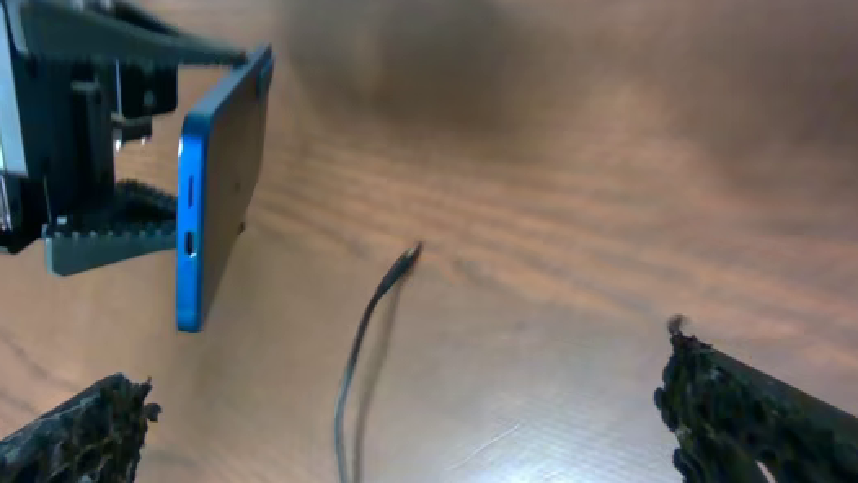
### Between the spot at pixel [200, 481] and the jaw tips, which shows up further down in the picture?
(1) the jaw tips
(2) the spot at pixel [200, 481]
2

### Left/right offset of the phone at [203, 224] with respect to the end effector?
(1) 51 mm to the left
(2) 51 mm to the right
1

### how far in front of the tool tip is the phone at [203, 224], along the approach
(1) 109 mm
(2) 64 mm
2

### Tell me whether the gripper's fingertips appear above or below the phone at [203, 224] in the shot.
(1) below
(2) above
1

